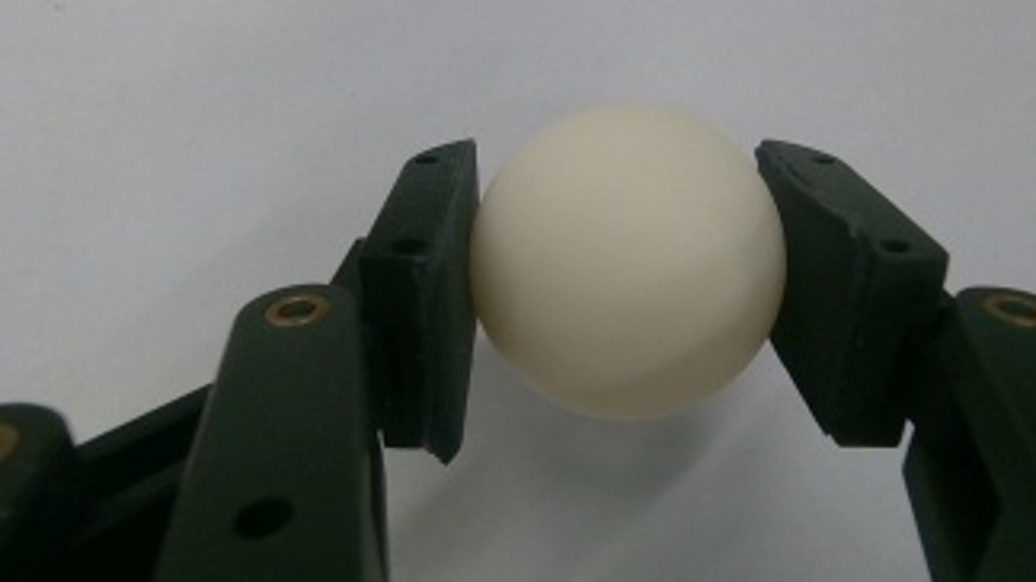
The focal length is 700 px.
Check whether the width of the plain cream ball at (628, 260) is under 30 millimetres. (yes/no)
no
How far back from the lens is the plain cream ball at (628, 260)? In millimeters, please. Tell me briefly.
Looks like 92 millimetres.
